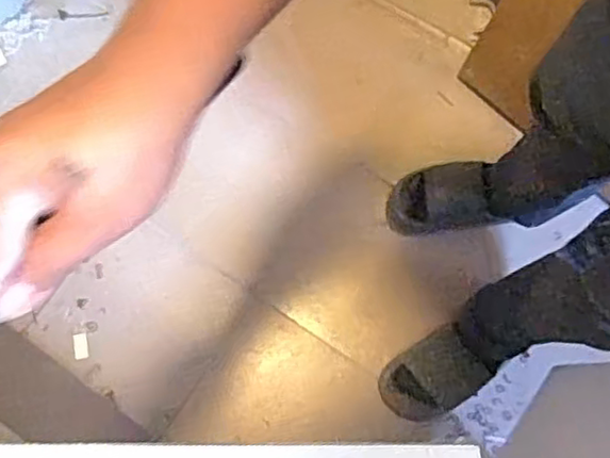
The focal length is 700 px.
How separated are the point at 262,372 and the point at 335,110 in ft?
1.612

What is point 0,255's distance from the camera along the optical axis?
0.275 meters

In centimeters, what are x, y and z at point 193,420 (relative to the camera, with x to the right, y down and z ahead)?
(-18.8, 32.0, 117.0)

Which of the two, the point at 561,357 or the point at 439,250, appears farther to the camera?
the point at 439,250

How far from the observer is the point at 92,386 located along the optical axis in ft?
3.739

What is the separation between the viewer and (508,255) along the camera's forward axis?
1259 mm

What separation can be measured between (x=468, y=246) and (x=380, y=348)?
0.243m

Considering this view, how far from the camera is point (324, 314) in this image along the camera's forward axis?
1249 mm

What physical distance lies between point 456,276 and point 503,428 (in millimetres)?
265

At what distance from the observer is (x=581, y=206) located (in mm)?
1134

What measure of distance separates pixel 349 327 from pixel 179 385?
0.314 meters

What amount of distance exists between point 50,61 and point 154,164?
1.174m

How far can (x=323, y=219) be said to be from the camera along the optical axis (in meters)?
1.278

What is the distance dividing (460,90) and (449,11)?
155mm

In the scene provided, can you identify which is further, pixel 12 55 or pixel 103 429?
pixel 12 55

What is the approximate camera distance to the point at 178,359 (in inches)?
46.88

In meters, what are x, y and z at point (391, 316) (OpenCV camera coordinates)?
(0.152, 0.156, 1.265)

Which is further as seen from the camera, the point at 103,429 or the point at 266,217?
the point at 266,217

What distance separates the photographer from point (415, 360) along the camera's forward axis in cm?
117.1

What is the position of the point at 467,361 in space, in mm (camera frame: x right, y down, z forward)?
(267, 218, 1183)

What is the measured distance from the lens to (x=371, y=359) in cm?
124.5
